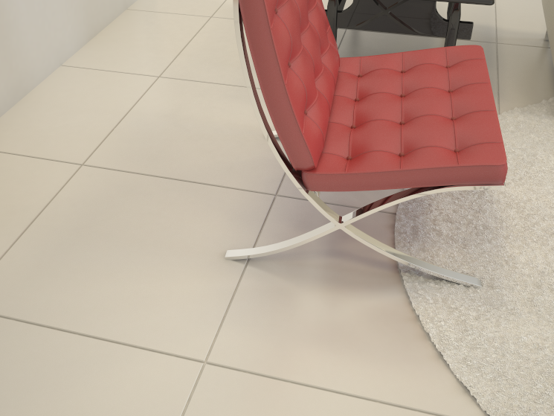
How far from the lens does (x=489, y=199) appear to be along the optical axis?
211 cm

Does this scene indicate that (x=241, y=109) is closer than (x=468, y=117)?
No

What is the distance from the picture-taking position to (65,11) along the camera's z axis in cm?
285

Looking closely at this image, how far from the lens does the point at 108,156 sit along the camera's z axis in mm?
2312

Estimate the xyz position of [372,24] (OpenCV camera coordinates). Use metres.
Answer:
(0.37, -0.71, 2.55)

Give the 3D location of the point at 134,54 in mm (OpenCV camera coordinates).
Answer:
(-654, -706, 2984)

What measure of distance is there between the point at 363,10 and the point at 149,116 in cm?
92

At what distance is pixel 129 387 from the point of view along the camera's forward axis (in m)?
1.54

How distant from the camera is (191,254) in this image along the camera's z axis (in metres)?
1.91

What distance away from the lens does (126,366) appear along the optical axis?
1.59 m

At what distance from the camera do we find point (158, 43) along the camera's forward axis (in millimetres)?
3082

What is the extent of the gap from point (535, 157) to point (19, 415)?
1804 millimetres

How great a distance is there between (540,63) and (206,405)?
7.21 ft

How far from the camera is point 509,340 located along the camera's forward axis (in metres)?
1.66

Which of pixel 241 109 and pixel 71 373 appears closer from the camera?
pixel 71 373

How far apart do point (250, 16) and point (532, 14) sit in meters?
2.40

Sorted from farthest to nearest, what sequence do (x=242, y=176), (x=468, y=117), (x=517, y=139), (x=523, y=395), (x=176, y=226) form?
1. (x=517, y=139)
2. (x=242, y=176)
3. (x=176, y=226)
4. (x=468, y=117)
5. (x=523, y=395)

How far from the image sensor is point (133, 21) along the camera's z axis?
3.29 m

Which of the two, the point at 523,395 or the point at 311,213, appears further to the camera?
the point at 311,213

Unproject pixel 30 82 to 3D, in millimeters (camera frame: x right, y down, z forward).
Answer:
(-1030, -524, 2686)

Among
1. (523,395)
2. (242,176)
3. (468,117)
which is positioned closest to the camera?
(523,395)

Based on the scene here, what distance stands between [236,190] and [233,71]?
34.4 inches

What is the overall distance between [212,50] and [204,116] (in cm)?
61
